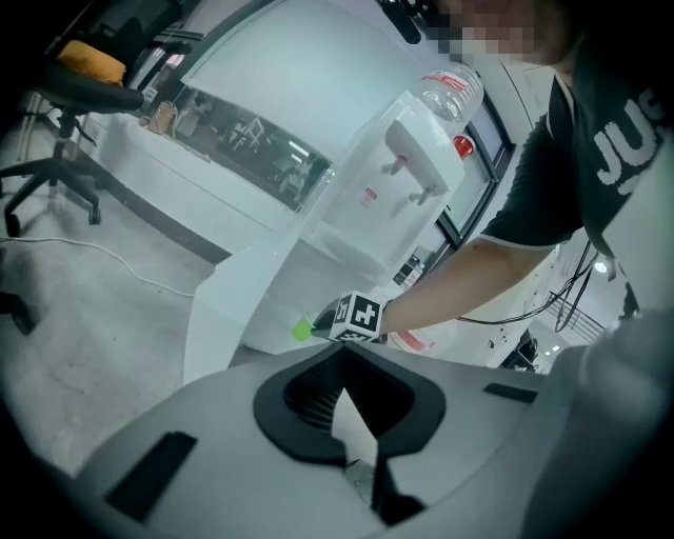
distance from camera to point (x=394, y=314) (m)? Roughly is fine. Somewhere near 0.30 m.
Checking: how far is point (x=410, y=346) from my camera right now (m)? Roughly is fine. It's 0.76 m away.
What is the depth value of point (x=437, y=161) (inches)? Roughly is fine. It's roughly 13 in from the lens.
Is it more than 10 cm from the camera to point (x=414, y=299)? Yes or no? Yes.
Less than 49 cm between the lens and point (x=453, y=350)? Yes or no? No.
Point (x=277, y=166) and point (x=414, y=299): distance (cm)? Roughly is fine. It's about 98 cm.
